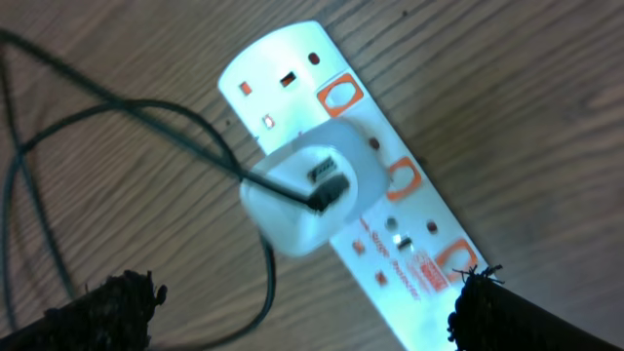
<question>Taking point 365,95 as the reference, how far behind it is point 163,322 in depth? Use m. Return JSON.</question>
<answer>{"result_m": 0.083}</answer>
<question>Point 224,293 is how far from the camera? Use m. Return JSON.</question>
<answer>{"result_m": 0.232}</answer>
<question>how far is point 21,123 from point 323,167 in real life
Use m. Return JSON.</question>
<answer>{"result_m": 0.252}</answer>
<question>Say the depth of point 323,167. Use m. Return JSON.</question>
<answer>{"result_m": 0.138}</answer>
<question>what is distance of point 486,24 to the camera
Use m. Return JSON.</question>
<answer>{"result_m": 0.166}</answer>
<question>How much depth separates point 524,136 from point 21,123? Use m. Return JSON.</question>
<answer>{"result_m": 0.069}</answer>
